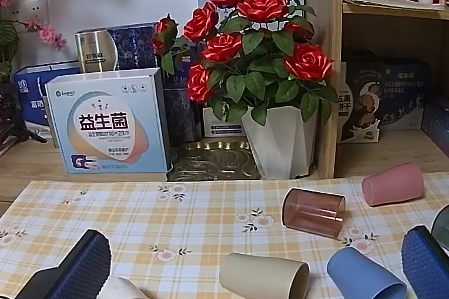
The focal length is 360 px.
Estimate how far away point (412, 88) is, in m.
0.96
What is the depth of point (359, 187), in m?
0.71
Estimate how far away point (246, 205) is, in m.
0.67
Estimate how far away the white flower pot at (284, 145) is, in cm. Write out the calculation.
Real size ≈ 13.6 cm
Edges: (248, 142), (314, 142)
Size in the image = 314 - 248 = 66 px
Distance from the camera = focal length * real size / size in the image = 360 * 13.6 / 66 = 74.2 cm
